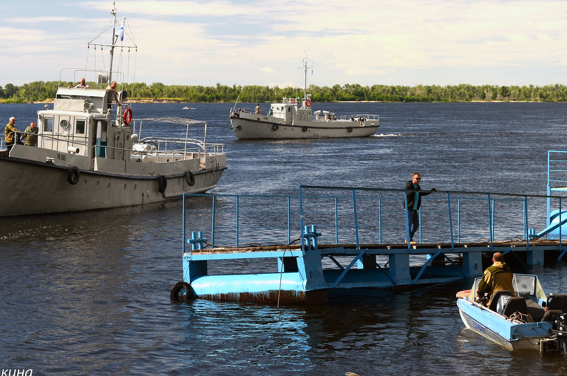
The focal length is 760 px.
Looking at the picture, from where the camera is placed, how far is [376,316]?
57.7 feet

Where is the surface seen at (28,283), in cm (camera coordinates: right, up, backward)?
(-687, -256, -2031)

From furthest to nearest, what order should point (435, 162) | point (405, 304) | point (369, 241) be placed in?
1. point (435, 162)
2. point (369, 241)
3. point (405, 304)

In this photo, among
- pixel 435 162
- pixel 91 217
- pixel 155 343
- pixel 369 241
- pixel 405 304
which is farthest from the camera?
pixel 435 162

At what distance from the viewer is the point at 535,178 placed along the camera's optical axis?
47.0 metres

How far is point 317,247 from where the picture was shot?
693 inches

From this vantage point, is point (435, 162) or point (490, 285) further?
point (435, 162)

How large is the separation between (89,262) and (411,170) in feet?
111

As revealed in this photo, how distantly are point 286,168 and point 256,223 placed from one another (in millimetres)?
24019

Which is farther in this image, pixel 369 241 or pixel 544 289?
pixel 369 241

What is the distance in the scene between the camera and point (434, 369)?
13.9 meters

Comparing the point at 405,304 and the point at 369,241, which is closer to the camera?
the point at 405,304

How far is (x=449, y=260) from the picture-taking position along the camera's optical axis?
22094 mm

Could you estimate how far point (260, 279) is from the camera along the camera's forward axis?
18.2 meters

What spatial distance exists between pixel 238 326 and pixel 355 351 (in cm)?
286

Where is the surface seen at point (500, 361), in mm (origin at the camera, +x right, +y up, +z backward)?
(4025, -3226, -14238)

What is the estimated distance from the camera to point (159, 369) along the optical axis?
13891 millimetres

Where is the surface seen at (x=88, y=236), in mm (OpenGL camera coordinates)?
(-6981, -1735, -27056)

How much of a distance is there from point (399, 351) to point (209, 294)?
18.2 ft

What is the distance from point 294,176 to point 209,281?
29397mm

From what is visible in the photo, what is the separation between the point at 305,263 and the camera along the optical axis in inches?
691

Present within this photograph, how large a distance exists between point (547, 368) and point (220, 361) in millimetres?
5985

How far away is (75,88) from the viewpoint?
32.1 meters
